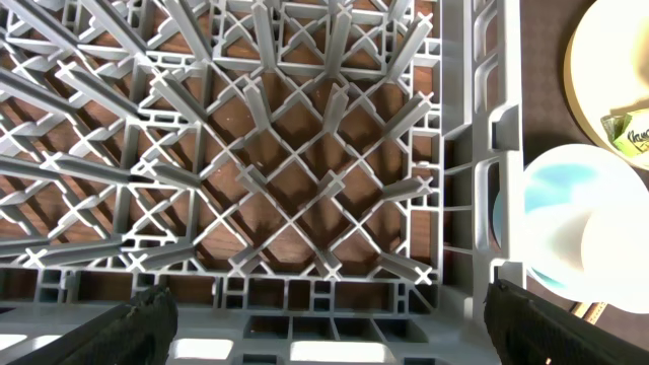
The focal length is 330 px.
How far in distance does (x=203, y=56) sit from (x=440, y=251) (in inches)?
9.88

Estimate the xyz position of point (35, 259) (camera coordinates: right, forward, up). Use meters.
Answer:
(-0.155, 0.173, -0.040)

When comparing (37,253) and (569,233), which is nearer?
(37,253)

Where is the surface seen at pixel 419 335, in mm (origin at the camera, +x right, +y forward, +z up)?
(68, 241, -112)

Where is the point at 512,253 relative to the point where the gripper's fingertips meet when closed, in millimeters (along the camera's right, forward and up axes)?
(109, 96, -8)

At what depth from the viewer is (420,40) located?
0.23m

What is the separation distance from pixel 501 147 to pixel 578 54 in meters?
0.18

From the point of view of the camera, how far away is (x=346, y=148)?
0.28m

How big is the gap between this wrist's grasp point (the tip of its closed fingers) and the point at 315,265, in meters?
0.17

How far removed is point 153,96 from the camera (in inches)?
10.42

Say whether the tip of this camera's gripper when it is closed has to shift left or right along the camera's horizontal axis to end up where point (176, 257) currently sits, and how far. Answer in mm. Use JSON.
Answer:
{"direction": "left", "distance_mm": 107}

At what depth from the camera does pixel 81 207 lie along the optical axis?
0.25 metres

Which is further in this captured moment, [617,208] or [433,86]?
[433,86]

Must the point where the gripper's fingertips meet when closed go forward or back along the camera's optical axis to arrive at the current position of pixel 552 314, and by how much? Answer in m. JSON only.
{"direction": "back", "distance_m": 0.024}

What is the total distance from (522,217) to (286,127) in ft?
0.61

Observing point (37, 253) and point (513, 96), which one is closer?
point (37, 253)

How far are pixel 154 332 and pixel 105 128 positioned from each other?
0.757 feet

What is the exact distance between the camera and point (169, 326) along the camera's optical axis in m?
0.09

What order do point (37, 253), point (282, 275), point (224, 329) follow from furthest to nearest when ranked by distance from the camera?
point (282, 275)
point (224, 329)
point (37, 253)

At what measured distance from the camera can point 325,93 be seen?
0.29 metres

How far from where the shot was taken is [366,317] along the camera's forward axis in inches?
10.38

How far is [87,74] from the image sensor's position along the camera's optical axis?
197mm

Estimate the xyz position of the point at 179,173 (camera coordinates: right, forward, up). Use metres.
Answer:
(-0.103, 0.230, 0.007)

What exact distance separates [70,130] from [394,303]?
0.993ft

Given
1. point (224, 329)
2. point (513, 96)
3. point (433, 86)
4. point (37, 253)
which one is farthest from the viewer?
point (433, 86)

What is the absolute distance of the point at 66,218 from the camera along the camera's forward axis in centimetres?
24.7

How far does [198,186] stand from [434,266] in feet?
0.67
